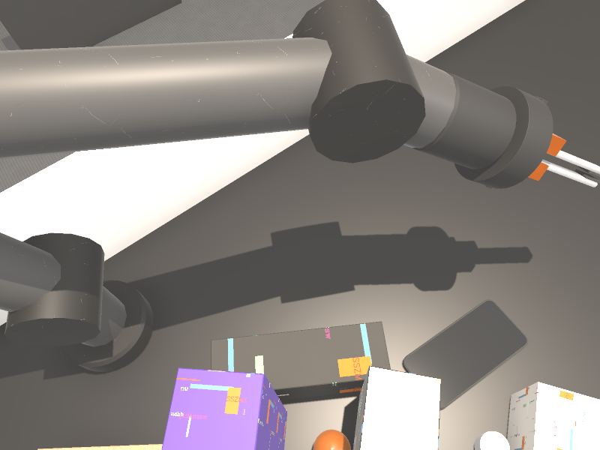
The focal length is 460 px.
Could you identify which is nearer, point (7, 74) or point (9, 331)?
point (7, 74)

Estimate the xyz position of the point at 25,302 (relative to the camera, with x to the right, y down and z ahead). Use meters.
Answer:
(-0.249, 0.070, 0.414)

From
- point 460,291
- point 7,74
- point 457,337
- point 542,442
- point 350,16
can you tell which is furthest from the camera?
point 460,291

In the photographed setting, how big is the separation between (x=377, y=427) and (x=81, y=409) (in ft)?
1.192

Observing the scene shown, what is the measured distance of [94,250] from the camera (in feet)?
1.572

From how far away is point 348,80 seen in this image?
291 millimetres

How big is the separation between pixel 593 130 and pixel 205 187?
1.936 ft

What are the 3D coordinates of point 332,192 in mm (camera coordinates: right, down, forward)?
(48, -48, 667)

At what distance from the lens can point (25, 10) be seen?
6.541 feet

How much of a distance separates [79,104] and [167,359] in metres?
0.378

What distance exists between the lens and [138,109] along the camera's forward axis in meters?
0.277

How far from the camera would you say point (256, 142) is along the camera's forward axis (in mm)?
656

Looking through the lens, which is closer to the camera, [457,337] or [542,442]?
[542,442]

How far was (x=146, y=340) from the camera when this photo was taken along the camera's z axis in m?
0.564

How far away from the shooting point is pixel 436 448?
0.364 meters

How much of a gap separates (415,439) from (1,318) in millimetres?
527

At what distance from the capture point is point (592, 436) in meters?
0.424

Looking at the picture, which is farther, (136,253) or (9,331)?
(136,253)

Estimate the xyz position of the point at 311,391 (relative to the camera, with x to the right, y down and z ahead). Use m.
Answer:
(0.013, 0.180, 0.497)

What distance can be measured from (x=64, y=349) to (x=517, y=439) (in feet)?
1.670

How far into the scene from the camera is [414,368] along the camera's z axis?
531 millimetres

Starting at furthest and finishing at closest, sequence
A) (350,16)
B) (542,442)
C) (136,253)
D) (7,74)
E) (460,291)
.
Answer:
1. (136,253)
2. (460,291)
3. (542,442)
4. (350,16)
5. (7,74)

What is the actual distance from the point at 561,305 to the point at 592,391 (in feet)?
0.331
